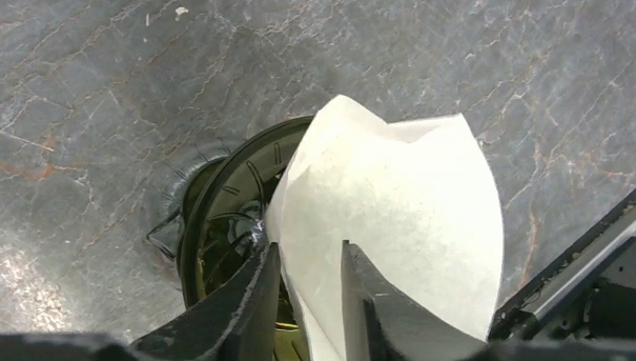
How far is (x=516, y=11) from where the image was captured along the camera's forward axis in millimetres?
435

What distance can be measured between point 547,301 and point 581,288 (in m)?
0.045

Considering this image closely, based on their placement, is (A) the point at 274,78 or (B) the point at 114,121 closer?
(B) the point at 114,121

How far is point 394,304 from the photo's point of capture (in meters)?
0.093

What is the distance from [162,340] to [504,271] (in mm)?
421

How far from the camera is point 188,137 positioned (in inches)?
12.26

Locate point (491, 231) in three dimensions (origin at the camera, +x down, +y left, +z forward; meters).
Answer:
(0.018, -0.062, 0.163)

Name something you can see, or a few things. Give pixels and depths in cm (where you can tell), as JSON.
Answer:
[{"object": "filter", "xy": [397, 207], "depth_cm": 15.3}, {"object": "dripper", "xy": [229, 228]}]

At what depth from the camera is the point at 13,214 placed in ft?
0.881

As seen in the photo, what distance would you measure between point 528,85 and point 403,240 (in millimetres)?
355

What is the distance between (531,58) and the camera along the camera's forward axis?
0.445 meters

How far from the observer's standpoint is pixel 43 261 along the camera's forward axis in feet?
0.903

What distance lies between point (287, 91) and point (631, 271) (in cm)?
43.9

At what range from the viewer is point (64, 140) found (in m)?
0.280

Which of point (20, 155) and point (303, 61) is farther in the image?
point (303, 61)

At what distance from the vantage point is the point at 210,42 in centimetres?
31.6

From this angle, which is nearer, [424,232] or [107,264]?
[424,232]

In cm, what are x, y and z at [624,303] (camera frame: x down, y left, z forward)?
(12.1, -30.1, 44.0)
